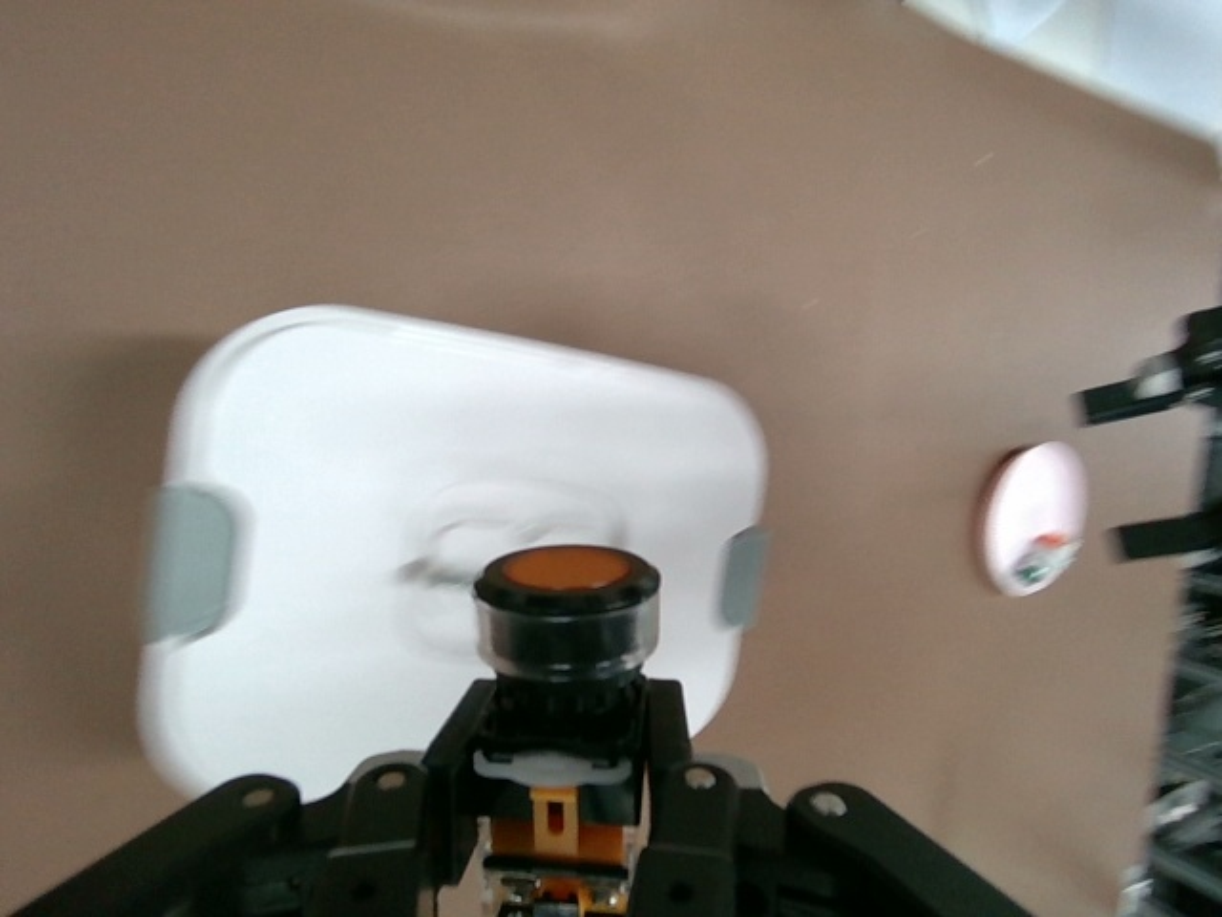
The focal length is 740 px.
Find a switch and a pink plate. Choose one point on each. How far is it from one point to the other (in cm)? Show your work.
Switch: at (566, 610), depth ~ 12.9 cm
Pink plate: at (1033, 507), depth ~ 88.6 cm
Gap across the image ~ 51.2 cm
Depth gap = 88.6 - 12.9 = 75.7 cm
Distance = sqrt(gap across the image**2 + depth gap**2) = sqrt(51.2**2 + 75.7**2) = 91.4 cm
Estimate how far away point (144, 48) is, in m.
0.406
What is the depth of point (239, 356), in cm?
31.2
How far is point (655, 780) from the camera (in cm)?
12.2
